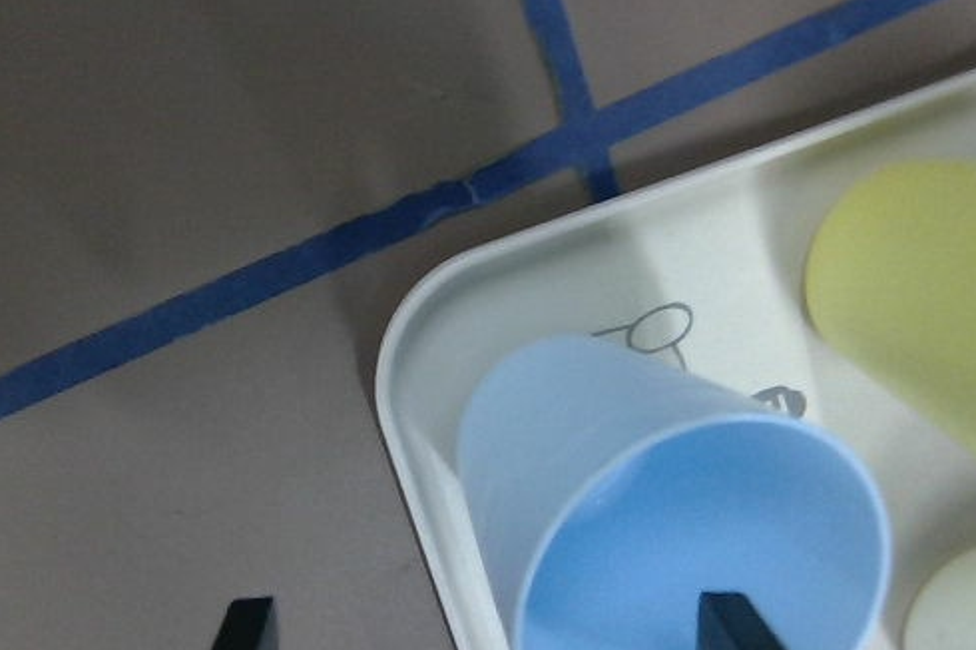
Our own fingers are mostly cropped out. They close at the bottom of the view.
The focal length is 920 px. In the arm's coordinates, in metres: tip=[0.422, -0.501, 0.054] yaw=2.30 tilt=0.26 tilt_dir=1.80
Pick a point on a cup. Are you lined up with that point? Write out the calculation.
Cup: pixel (632, 487)
Going straight down, the gripper lands at: (402, 476)
Error right in the picture ≈ 0.054 m
Error up in the picture ≈ -0.004 m
Picture right, in the arm's axes = (cos(yaw), sin(yaw)) = (cos(2.30), sin(2.30)) = (-0.666, 0.746)
Picture up, in the arm's axes = (-sin(yaw), cos(yaw)) = (-0.746, -0.666)
Move = error right × picture right + error up × picture up = 0.054 × (-0.666, 0.746) + (-0.004) × (-0.746, -0.666) = (-0.033, 0.043) m
Target = tip + move = (0.422, -0.501) + (-0.033, 0.043) = (0.389, -0.458) m
Length of the move = √((-0.033)² + 0.043²) = 0.054 m
Lined up (within 0.02 m)? 0.054 ≥ 0.02, so no
